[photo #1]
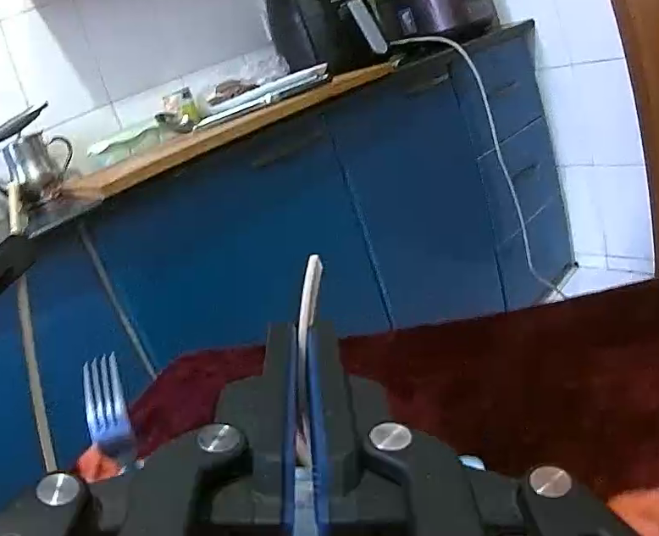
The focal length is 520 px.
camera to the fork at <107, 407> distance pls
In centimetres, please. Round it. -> 26 centimetres
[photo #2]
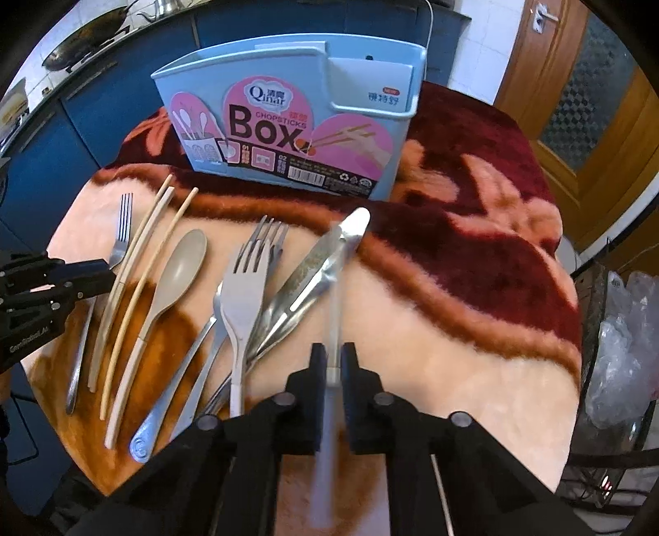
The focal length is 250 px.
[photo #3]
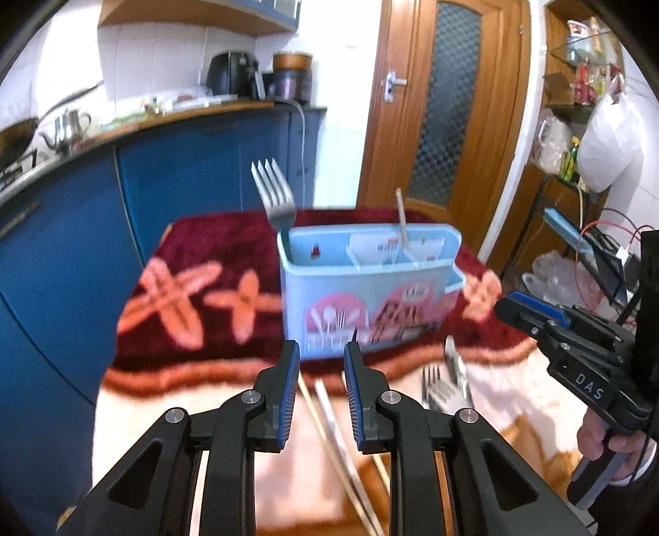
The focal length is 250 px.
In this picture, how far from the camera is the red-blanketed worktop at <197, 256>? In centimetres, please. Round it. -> 35 centimetres
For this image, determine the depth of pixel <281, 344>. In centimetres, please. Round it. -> 25 centimetres
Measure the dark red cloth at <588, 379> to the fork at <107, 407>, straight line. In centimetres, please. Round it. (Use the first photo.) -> 33 centimetres
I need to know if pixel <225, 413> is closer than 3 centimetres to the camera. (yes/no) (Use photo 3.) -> no
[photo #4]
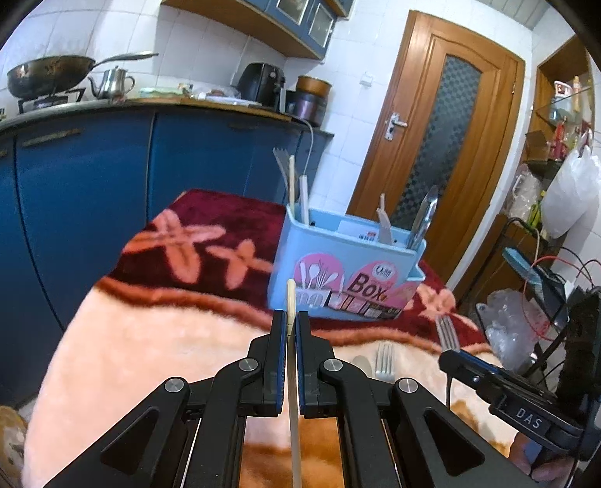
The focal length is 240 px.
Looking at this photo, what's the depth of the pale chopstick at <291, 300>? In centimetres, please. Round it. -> 14 centimetres
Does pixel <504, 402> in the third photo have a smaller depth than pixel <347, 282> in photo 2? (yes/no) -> no
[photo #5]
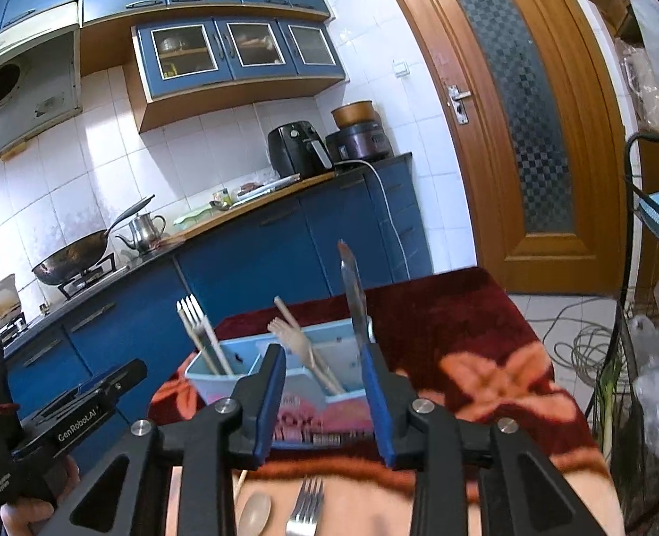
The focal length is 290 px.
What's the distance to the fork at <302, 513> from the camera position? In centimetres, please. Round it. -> 18 centimetres
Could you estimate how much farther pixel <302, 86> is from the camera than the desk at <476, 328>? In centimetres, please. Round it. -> 102 centimetres
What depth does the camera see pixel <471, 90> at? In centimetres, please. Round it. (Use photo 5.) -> 97 centimetres
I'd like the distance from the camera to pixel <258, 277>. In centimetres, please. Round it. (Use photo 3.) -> 32 centimetres
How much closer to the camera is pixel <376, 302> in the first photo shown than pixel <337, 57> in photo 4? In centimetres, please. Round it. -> 23 centimetres
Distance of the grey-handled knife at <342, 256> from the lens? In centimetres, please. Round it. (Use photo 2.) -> 15 centimetres
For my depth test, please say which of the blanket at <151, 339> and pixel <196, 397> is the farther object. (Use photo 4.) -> the blanket at <151, 339>
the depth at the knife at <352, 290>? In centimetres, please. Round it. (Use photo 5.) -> 24 centimetres
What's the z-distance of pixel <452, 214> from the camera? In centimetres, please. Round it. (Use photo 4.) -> 130 centimetres
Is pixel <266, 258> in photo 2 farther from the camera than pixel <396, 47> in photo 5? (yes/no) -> no
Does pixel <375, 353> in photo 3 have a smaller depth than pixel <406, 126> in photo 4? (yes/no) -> yes
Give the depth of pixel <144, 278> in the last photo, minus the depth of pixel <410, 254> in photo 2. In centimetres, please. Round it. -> 50 centimetres
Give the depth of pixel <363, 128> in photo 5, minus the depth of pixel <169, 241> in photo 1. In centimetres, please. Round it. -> 54 centimetres
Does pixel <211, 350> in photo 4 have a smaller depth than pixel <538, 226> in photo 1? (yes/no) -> yes
